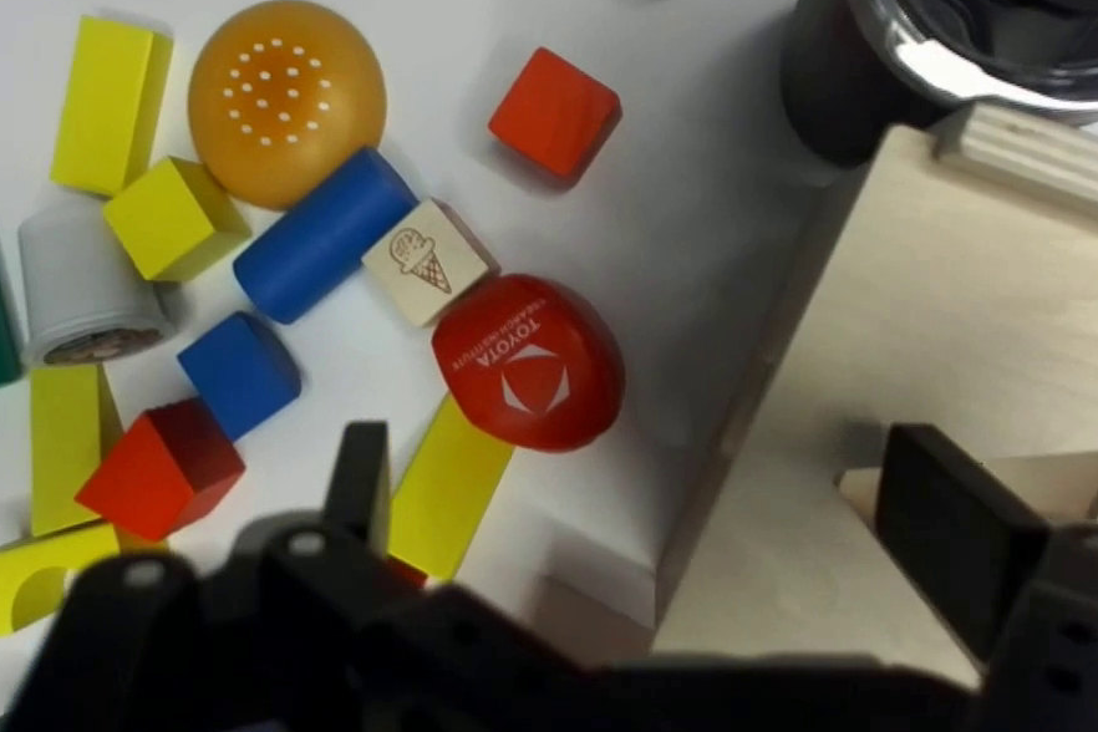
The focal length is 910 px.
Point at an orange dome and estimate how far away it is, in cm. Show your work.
Position in the image: (288, 80)
Endpoints: (199, 155), (364, 38)
Span in pixels = √((364 - 199)² + (155 - 38)²) = 202 px
Actual span ≈ 6.8 cm
Depth = focal length · actual span / span in pixels = 910 · 6.8 / 202 = 30.6 cm
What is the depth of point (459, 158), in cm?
30.4
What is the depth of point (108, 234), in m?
0.30
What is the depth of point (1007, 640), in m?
0.09
